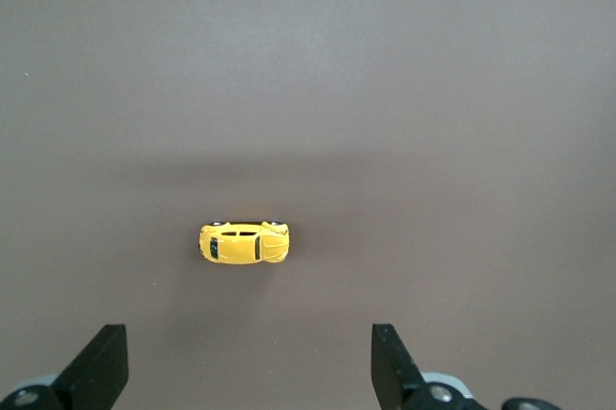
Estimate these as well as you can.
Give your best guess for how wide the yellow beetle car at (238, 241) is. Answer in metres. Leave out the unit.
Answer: 0.049
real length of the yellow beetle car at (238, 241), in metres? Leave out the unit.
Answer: 0.104
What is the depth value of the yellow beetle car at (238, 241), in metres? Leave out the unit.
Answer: 0.469
